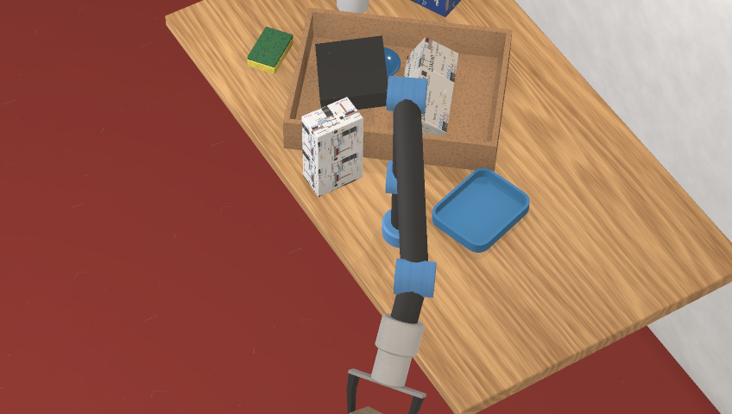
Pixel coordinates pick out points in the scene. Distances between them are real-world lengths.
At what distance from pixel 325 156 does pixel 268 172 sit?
1203 millimetres

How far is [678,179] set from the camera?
4.201 m

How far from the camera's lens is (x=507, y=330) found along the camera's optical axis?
359.2 centimetres

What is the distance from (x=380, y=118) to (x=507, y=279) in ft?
1.449

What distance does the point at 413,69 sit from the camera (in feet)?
12.718

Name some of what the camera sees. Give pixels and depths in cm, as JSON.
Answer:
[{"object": "tray", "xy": [480, 210], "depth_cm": 375.7}, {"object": "box", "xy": [332, 147], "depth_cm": 368.7}]

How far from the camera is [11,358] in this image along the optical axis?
4.545 metres

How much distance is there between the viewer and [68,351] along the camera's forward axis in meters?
4.558

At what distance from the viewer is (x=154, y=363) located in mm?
4540

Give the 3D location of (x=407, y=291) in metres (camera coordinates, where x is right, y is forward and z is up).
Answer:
(0.067, 3.244, -0.134)

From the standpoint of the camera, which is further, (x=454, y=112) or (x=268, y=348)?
(x=268, y=348)

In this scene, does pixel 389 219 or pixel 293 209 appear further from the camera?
pixel 293 209

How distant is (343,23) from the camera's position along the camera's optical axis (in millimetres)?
3983

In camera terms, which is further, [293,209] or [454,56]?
[293,209]

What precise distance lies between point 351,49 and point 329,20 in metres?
0.111

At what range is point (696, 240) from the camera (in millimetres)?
3722

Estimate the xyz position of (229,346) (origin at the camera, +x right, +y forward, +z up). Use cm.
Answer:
(-30.7, 457.1, -31.3)

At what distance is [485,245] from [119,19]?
1.817 m
